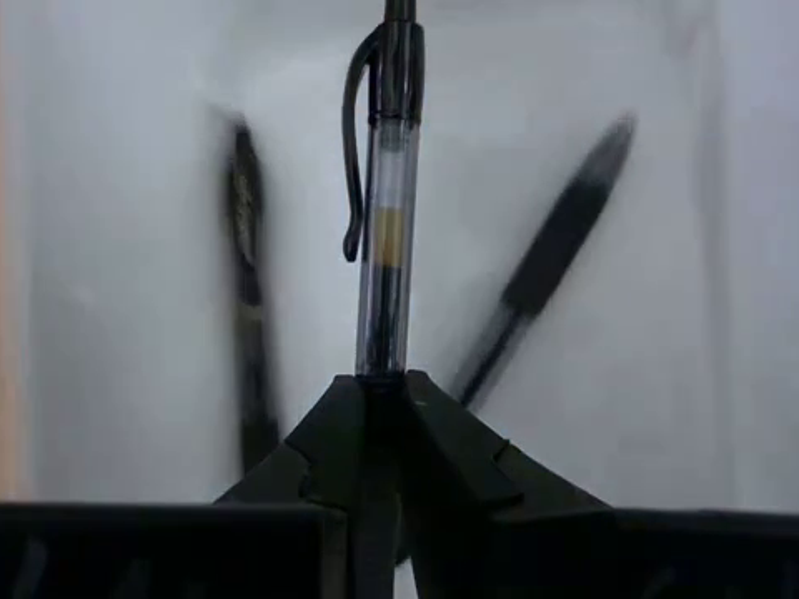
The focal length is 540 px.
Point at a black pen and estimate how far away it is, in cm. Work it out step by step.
Position in the image: (566, 227)
Edges: (530, 249), (565, 270)
Span in the image = sqrt((565 - 530)^2 + (270 - 249)^2) = 41 px
Physical span: about 1.1 cm
Depth = focal length * physical span / span in the image = 540 * 1.1 / 41 = 14.5 cm
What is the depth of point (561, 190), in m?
0.149
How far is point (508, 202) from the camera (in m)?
0.153
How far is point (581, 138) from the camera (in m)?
0.148
